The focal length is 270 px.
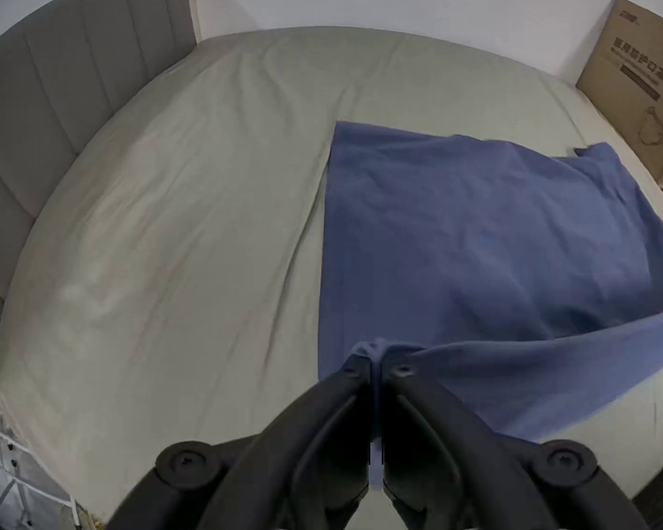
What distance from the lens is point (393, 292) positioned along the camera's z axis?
0.741 feet

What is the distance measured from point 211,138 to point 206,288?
235 millimetres

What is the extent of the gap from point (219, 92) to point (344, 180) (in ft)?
1.16

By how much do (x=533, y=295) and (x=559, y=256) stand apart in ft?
0.25

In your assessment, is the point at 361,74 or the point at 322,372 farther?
the point at 361,74

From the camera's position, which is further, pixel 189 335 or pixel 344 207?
pixel 344 207

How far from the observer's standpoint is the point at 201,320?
221 millimetres

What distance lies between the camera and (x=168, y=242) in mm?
260

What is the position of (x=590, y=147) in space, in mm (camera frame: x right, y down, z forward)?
(473, -213, 298)

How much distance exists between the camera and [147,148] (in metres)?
0.34

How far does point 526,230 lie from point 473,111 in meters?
0.27

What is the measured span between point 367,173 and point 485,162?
0.17 metres

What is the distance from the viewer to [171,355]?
20.7cm

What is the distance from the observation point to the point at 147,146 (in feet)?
1.14

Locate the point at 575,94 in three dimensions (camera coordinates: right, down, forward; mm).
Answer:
(833, -596, 527)

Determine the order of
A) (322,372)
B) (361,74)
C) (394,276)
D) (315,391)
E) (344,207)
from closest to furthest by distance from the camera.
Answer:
(315,391)
(322,372)
(394,276)
(344,207)
(361,74)

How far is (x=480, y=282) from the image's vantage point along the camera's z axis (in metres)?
0.22

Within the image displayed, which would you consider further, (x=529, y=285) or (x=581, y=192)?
(x=581, y=192)

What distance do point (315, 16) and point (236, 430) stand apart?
104.0cm

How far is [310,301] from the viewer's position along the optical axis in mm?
226

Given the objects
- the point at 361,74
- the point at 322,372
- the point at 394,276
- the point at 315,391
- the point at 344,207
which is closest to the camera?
the point at 315,391

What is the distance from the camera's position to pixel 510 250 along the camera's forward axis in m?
0.24

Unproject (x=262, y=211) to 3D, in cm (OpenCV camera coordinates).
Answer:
(-7.3, -5.4, 27.2)
